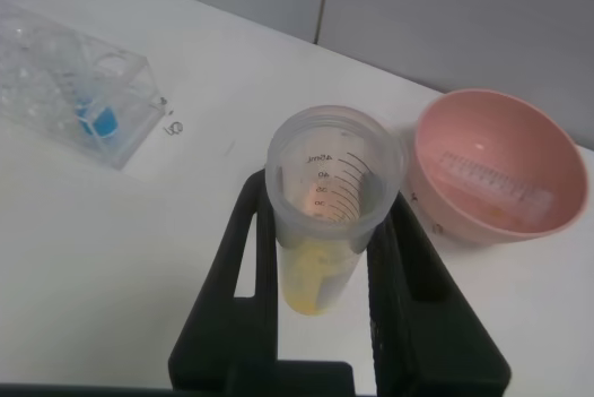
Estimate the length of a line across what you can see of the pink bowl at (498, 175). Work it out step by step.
Physical span ≈ 15.2 cm
Edges: (410, 166), (583, 166)
Span in the image = 583 − 410 = 173 px
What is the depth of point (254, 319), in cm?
7.6
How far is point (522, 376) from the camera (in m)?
0.299
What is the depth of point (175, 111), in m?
0.393
